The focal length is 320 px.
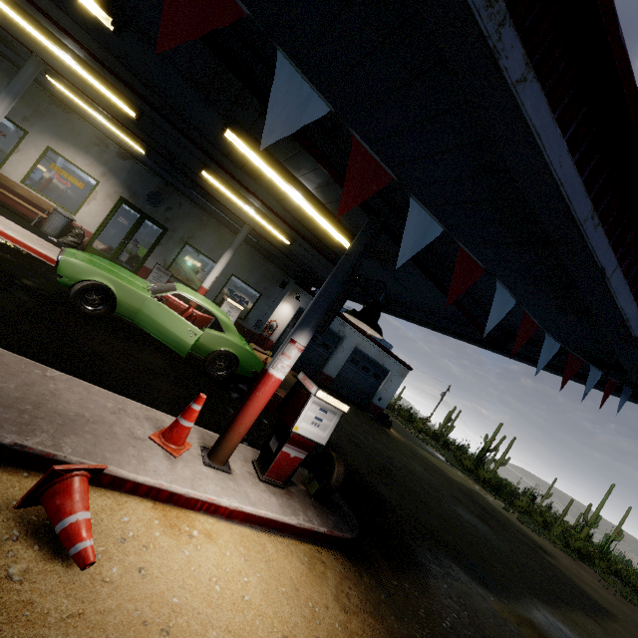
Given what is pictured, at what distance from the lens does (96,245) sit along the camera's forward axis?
12.2 metres

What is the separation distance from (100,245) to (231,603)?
1337 cm

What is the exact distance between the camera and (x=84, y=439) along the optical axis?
3.11 metres

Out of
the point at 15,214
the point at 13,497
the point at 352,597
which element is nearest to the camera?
the point at 13,497

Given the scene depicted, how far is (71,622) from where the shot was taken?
191cm

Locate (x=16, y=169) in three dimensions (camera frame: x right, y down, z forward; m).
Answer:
(-10.20, -5.02, 10.75)

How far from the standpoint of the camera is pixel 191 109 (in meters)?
5.44

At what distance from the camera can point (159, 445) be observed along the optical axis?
3740 millimetres

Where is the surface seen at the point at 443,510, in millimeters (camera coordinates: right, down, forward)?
(3970, 6138, 10203)

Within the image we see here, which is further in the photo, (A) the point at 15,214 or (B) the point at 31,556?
(A) the point at 15,214

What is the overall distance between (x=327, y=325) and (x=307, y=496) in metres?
2.72

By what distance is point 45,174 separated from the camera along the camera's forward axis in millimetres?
11117

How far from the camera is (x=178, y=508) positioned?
3.31 metres

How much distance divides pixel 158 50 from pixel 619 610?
2531cm

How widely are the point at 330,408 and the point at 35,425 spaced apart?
3241mm

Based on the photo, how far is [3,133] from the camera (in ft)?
34.3

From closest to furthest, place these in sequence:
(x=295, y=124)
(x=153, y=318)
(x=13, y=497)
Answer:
1. (x=295, y=124)
2. (x=13, y=497)
3. (x=153, y=318)

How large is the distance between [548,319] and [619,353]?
3.34ft

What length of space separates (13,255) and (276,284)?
9.68m

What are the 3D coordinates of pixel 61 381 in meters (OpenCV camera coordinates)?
(-3.00, 0.72, 3.71)

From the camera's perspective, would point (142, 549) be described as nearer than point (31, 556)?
No

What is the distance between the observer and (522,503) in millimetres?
32531
